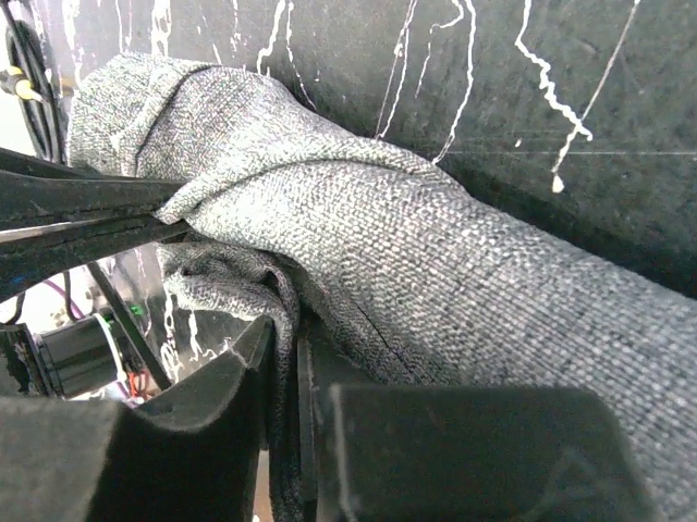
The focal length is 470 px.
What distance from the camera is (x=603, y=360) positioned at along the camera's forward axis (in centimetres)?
6.7

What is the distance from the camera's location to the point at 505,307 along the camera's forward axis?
0.242 ft

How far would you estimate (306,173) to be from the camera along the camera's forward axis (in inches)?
3.74

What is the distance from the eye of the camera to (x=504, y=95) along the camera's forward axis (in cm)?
8.8

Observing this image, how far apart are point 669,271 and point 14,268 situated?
0.12 m

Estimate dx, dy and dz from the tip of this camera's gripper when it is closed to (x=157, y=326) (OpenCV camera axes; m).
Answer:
(-0.113, 0.027, 0.169)

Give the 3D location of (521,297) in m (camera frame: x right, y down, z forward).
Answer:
(0.026, 0.006, 0.073)

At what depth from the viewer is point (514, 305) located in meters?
0.07

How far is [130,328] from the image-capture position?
38.6cm

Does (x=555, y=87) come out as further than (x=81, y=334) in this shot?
No

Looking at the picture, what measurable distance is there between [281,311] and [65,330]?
345 mm

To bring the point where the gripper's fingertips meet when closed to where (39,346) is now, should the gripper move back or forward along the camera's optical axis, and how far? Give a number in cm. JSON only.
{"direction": "forward", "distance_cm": 21.0}

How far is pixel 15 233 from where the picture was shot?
0.10 meters

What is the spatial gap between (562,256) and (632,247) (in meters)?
0.01

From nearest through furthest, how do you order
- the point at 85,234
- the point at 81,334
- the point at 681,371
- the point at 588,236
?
1. the point at 681,371
2. the point at 588,236
3. the point at 85,234
4. the point at 81,334

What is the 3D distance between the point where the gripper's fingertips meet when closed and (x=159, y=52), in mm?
128

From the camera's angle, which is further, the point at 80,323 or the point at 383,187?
the point at 80,323

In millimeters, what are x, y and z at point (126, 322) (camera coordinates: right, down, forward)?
(-192, 53, 392)

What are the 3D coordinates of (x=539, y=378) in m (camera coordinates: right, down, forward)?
(0.028, 0.017, 0.071)

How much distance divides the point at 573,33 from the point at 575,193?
0.03 meters

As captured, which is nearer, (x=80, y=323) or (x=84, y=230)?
(x=84, y=230)

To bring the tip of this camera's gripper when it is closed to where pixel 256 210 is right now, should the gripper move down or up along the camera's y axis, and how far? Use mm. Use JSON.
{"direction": "up", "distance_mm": 30}

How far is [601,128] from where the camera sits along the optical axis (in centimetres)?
7.8

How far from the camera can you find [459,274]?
78mm

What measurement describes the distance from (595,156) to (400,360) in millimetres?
48

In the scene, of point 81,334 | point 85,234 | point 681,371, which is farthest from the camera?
point 81,334

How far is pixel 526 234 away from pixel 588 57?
1.14 inches
